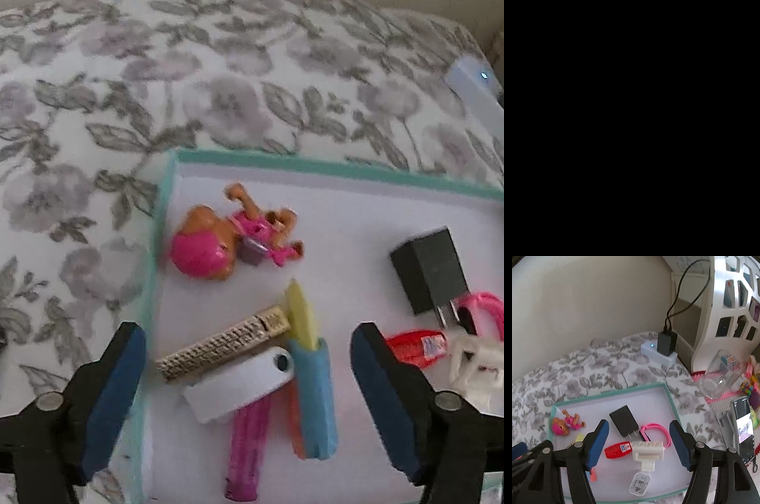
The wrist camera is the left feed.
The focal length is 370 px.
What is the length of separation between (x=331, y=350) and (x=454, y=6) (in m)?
0.516

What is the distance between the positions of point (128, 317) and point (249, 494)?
0.136 m

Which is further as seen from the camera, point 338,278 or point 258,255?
point 338,278

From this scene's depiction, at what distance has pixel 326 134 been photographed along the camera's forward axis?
29.2 centimetres

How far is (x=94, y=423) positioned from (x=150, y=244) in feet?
0.493

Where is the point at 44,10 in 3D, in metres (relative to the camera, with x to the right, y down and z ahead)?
(-0.254, -0.293, 0.326)

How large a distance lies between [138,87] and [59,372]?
0.238 m

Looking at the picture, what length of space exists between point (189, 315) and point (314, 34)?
1.004 feet

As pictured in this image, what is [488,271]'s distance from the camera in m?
0.262

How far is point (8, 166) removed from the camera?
25.4cm

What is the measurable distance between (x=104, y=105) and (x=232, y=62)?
0.409 ft

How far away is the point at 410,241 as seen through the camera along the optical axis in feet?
0.749

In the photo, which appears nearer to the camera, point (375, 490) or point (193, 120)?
point (375, 490)

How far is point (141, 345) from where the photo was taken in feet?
0.365

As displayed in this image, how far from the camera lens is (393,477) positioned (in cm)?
20.4

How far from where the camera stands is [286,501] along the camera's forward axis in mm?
195

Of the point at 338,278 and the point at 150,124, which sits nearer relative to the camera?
the point at 338,278

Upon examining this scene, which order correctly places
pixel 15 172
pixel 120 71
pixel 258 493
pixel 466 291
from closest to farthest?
1. pixel 258 493
2. pixel 466 291
3. pixel 15 172
4. pixel 120 71

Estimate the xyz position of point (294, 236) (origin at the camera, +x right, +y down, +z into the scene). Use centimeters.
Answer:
(2.9, -1.0, 25.4)

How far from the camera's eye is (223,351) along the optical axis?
0.672 feet

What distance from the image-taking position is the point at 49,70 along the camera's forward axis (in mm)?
290

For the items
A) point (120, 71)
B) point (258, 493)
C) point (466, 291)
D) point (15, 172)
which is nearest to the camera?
point (258, 493)

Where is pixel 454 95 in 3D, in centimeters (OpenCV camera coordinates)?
(22.4, -16.8, 33.3)
